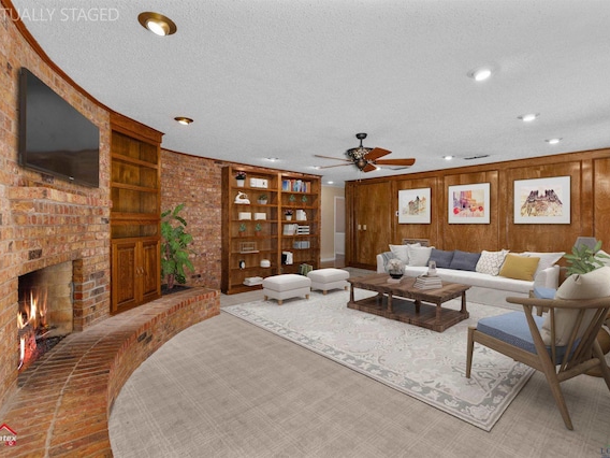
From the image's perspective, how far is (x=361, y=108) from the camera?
312 cm

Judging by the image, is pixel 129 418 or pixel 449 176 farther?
pixel 449 176

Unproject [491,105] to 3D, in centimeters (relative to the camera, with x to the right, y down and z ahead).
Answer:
(187, -123, 306)

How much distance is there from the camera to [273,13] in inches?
66.3

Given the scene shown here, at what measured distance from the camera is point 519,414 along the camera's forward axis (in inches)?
82.8

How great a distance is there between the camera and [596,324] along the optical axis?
207 cm

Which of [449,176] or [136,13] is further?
[449,176]

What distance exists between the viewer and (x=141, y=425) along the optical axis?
2.03 m

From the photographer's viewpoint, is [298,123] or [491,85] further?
[298,123]

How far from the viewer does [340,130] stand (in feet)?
12.8

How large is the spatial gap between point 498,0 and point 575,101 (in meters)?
2.07

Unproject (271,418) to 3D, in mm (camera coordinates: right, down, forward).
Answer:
(-229, 1294, 2087)

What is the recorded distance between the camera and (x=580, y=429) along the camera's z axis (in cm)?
193

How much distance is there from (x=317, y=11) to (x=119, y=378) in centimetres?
296

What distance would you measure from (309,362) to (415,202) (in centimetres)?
545

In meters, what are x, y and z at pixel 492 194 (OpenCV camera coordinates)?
(3.77, -0.70, 6.12)

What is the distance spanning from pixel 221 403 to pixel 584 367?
2.64 m

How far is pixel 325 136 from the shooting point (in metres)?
4.14

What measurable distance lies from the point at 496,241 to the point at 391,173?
2686mm

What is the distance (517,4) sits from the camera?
1.61 meters

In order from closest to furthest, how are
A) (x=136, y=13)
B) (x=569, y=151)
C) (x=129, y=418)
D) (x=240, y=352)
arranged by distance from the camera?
(x=136, y=13) < (x=129, y=418) < (x=240, y=352) < (x=569, y=151)

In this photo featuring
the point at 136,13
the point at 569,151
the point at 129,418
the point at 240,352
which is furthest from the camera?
the point at 569,151

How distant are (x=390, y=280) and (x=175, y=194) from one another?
3.84m
